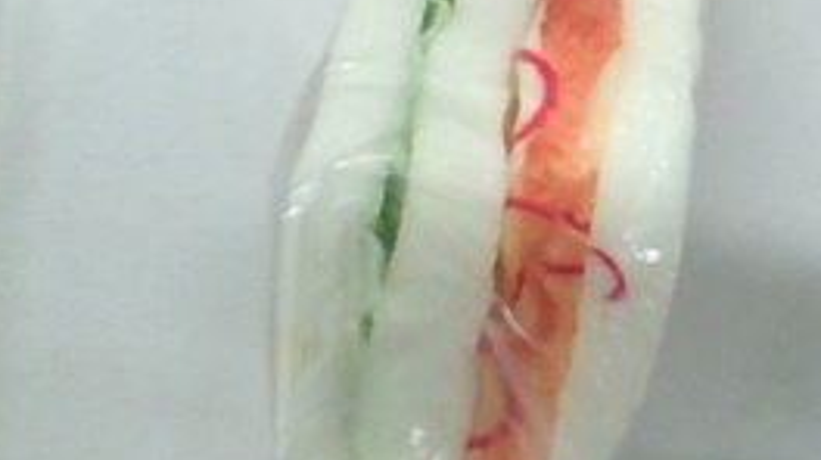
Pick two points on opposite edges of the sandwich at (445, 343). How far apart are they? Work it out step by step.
Actual size ~ 4.6 cm
Edges: (274, 329), (652, 362)
Size in pixels = sqrt((652 - 274)**2 + (362 - 329)**2) = 379 px
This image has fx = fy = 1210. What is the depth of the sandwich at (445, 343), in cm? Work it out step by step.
Depth = focal length * actual size / size in pixels = 1210 * 4.6 / 379 = 14.7 cm
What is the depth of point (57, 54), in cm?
26.5
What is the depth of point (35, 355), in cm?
27.2
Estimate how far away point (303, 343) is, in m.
0.143
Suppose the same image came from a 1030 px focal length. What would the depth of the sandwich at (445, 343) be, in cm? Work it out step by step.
Depth = focal length * actual size / size in pixels = 1030 * 4.6 / 379 = 12.5 cm
